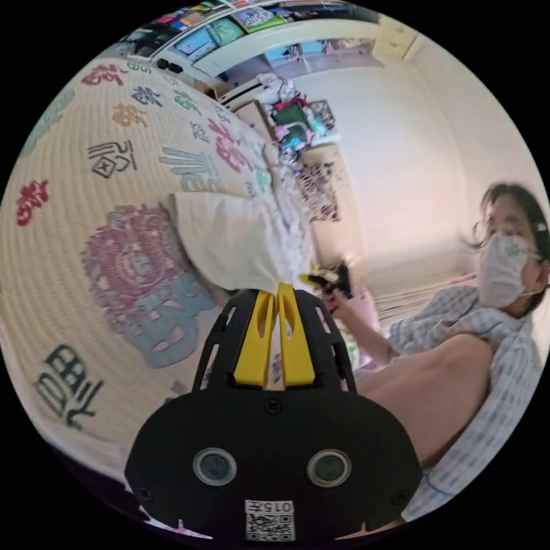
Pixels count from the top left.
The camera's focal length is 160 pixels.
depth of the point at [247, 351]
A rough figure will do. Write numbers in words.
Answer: seven centimetres
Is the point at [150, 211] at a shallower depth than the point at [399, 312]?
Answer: yep
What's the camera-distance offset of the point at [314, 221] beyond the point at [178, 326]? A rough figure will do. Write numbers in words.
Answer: one hundred forty-four centimetres
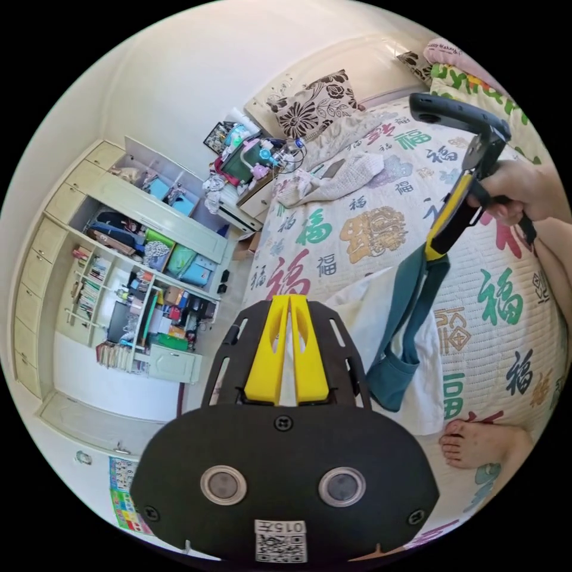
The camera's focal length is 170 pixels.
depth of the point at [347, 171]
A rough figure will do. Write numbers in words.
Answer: forty-nine centimetres
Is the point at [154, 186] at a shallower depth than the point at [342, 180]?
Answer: nope
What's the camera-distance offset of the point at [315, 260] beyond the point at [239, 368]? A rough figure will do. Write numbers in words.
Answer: forty-five centimetres
